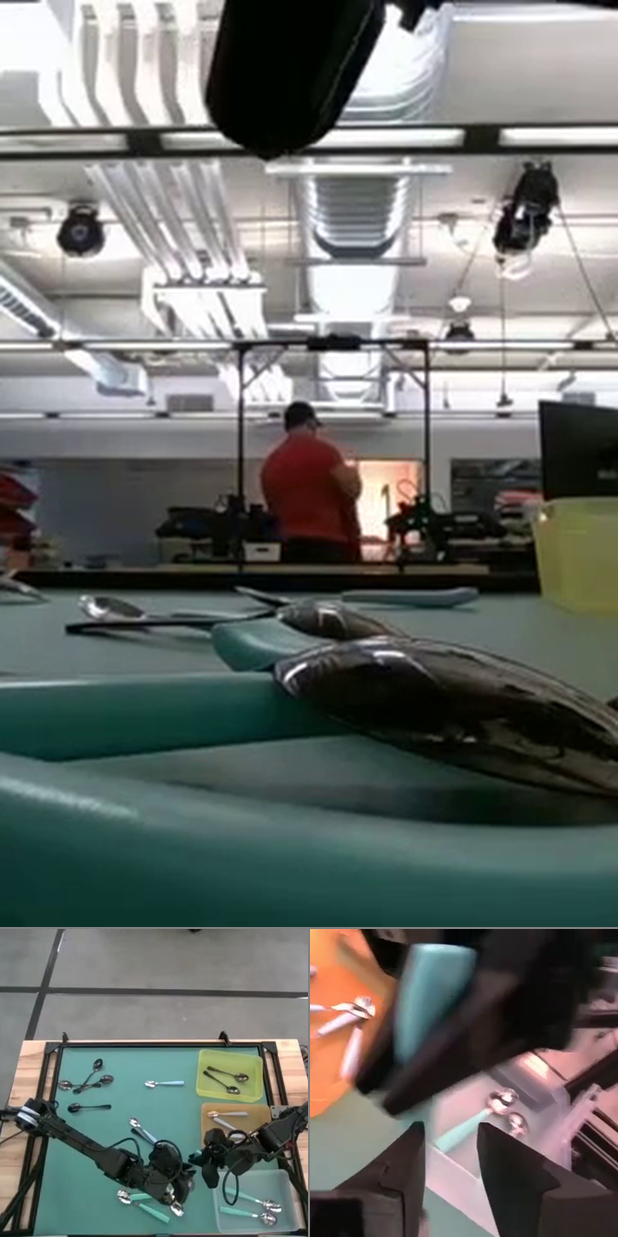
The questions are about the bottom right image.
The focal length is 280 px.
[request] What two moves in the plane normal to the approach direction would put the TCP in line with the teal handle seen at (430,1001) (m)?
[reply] Left: 0.009 m, up: 0.050 m
